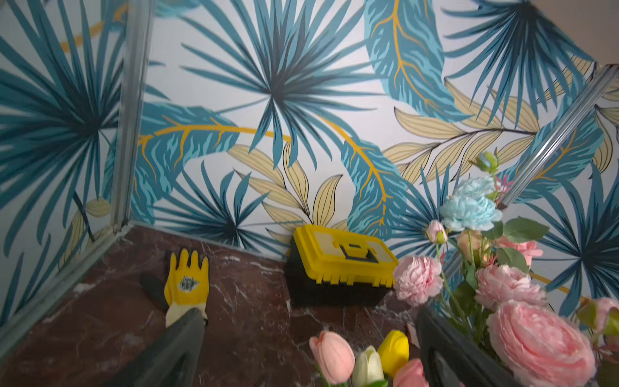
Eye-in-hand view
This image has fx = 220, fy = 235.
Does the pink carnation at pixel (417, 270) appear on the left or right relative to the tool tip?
Right

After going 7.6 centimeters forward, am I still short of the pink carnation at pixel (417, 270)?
Yes

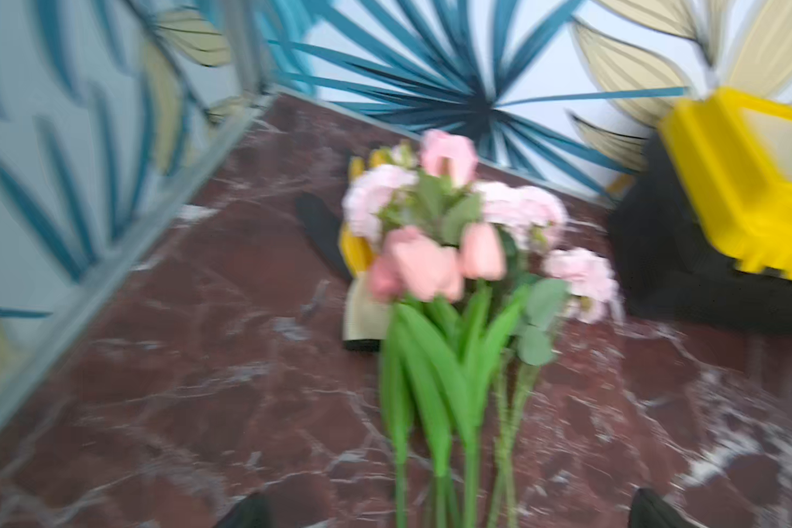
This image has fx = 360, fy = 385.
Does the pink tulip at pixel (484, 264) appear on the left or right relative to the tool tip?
Right

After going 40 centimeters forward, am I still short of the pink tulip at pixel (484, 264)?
No

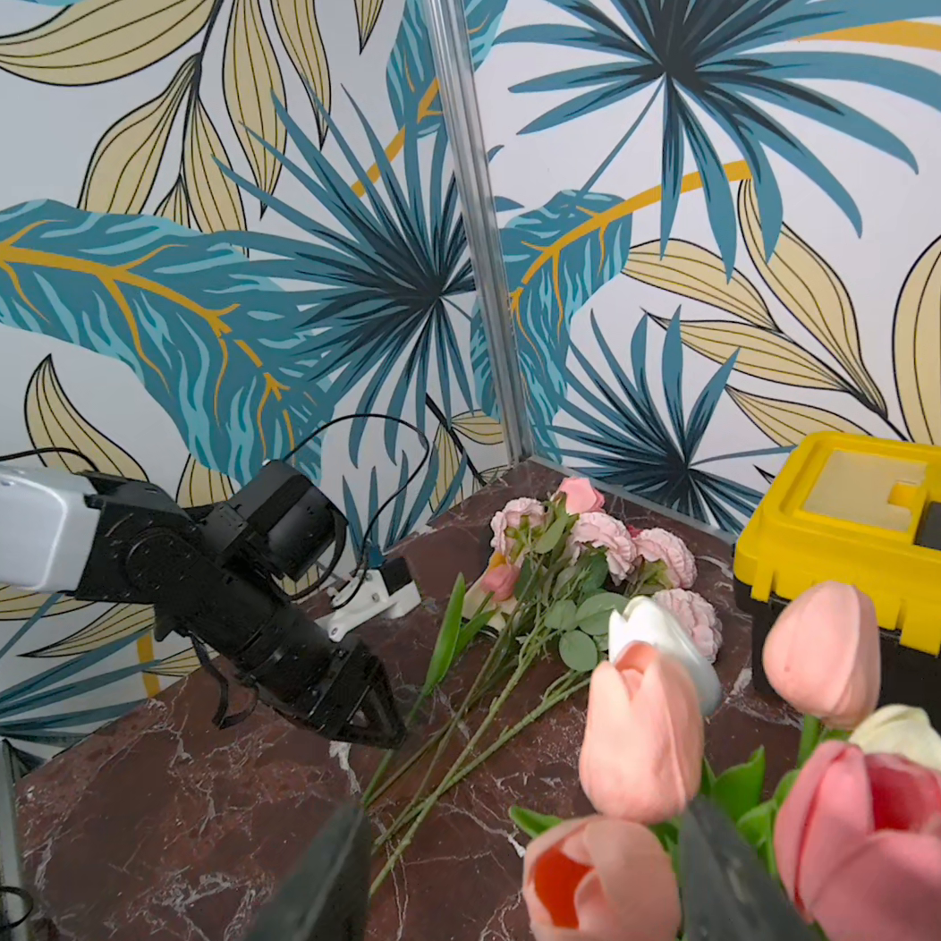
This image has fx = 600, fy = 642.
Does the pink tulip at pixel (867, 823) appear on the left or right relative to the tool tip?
Right

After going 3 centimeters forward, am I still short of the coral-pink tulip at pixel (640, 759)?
Yes

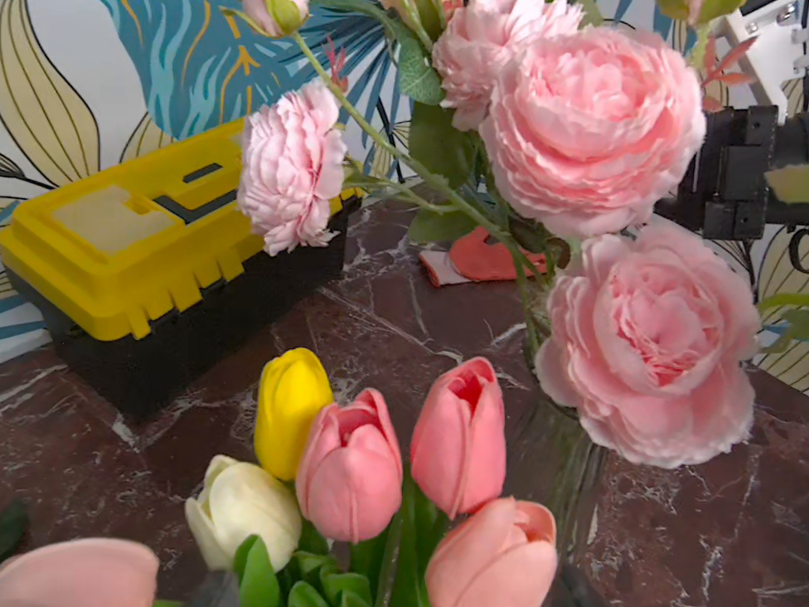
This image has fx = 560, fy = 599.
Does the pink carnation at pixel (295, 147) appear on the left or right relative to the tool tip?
Left

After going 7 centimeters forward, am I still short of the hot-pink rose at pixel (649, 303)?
Yes

